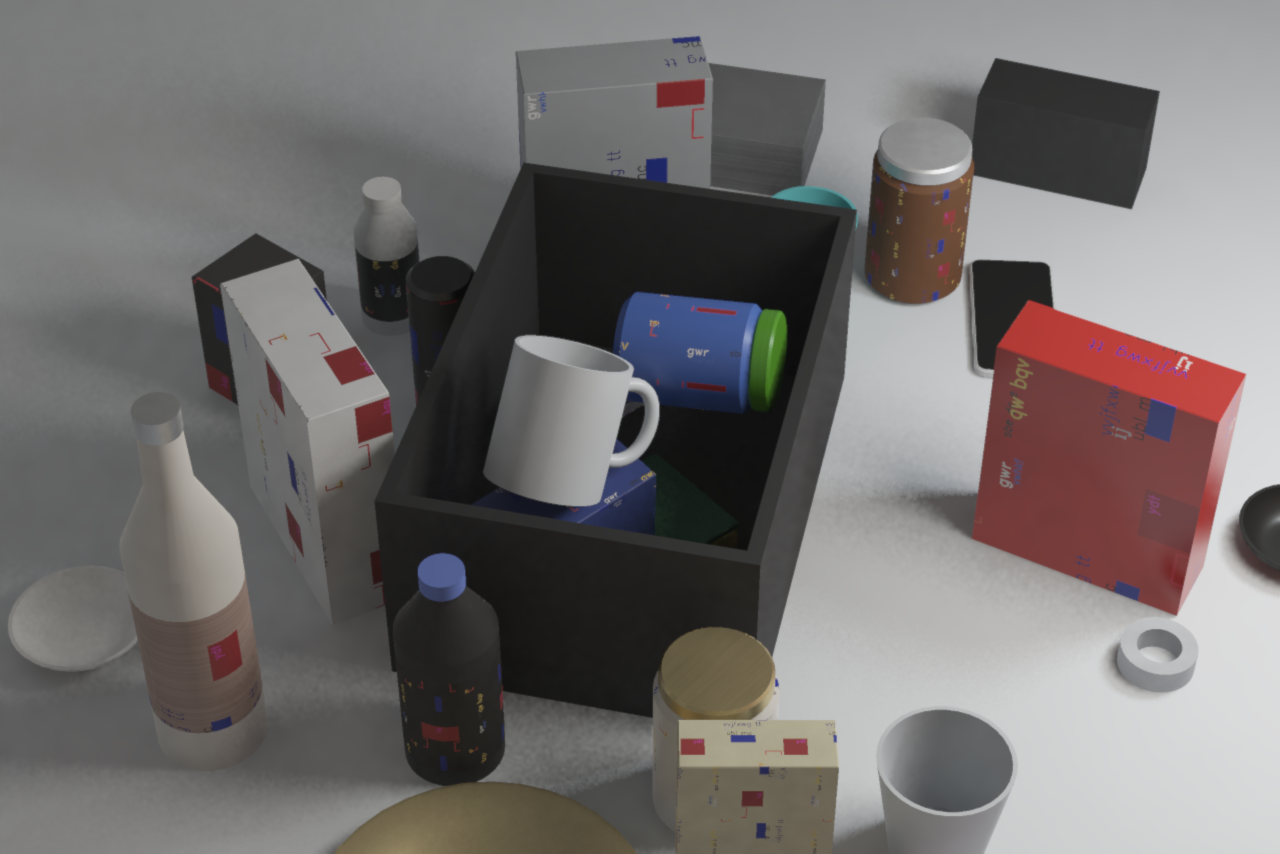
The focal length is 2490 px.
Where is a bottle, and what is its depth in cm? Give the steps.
Position in the image: (384, 256)
Edges: (356, 259), (418, 253)
Apparent size = √((418 − 356)² + (259 − 253)²) = 62 px
Physical size ≈ 4.9 cm
Distance = focal length × physical size ÷ apparent size = 2490 × 4.9 ÷ 62 = 196.8 cm
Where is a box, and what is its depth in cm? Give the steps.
Position in the image: (1104, 455)
Edges: (987, 419), (1218, 497)
Apparent size = √((1218 − 987)² + (497 − 419)²) = 244 px
Physical size ≈ 17.0 cm
Distance = focal length × physical size ÷ apparent size = 2490 × 17.0 ÷ 244 = 173.5 cm
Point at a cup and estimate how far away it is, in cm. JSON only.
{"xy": [943, 779], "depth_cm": 165.6}
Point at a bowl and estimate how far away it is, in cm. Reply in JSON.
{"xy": [74, 619], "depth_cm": 179.5}
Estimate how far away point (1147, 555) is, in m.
1.779
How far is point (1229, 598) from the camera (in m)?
1.815
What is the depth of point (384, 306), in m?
2.007
